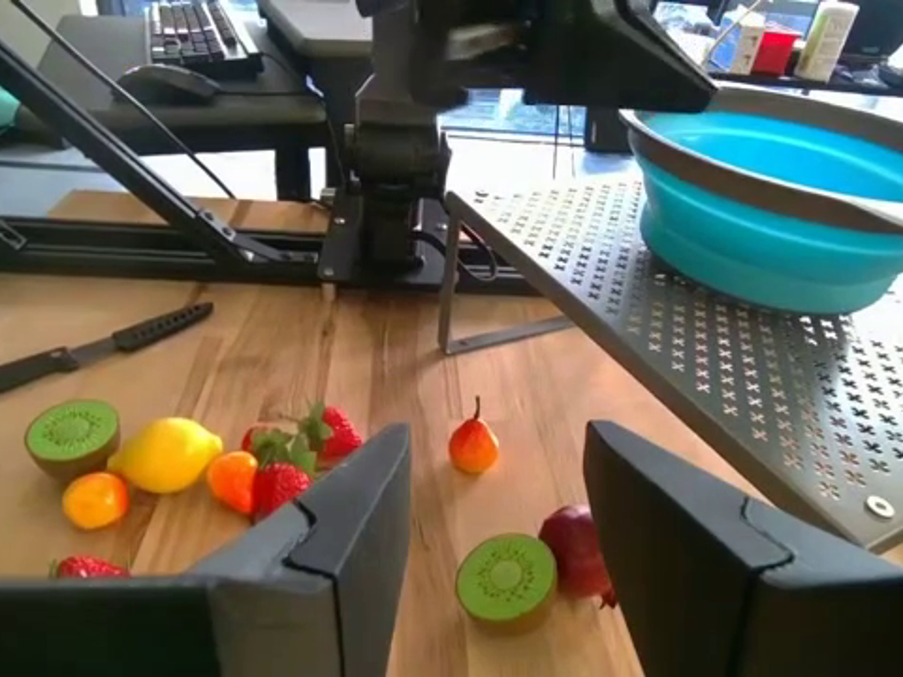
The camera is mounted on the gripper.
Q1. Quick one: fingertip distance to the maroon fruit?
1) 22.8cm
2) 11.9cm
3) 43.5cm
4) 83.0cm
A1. 1) 22.8cm

